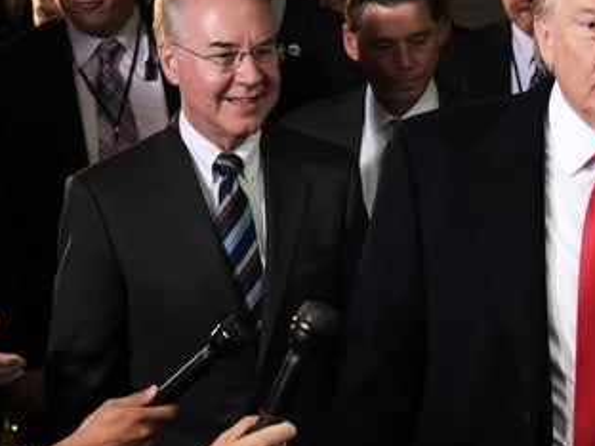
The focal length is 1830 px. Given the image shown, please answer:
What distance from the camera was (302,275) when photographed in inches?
115

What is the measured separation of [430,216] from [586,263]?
9.6 inches

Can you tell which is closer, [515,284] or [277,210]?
[515,284]

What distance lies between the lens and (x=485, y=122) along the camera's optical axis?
8.30ft

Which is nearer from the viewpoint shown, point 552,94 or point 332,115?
point 552,94

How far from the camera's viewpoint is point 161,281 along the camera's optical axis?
2.88 metres

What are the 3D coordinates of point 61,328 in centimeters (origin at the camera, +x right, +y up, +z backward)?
(-37, -17, -289)

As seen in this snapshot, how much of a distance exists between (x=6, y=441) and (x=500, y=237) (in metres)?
1.85

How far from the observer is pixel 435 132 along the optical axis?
253 cm

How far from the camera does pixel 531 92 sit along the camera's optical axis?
8.35 ft

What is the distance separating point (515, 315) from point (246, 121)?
75 centimetres

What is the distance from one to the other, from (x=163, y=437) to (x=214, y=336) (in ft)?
1.96

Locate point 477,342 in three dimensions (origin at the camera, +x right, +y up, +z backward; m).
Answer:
(0.24, -0.16, -2.44)

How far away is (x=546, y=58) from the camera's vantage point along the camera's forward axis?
2501 millimetres

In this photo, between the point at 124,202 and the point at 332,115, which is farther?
the point at 332,115

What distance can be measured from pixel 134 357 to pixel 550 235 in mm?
767

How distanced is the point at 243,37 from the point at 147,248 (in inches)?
15.6

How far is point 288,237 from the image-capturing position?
292 centimetres

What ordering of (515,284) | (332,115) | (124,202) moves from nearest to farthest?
(515,284) → (124,202) → (332,115)

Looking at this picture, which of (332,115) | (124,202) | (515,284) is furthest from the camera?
(332,115)

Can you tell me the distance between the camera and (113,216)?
291 cm

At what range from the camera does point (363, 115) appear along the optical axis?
11.8 ft

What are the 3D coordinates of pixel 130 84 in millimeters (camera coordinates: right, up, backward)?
(-351, 291, -3878)
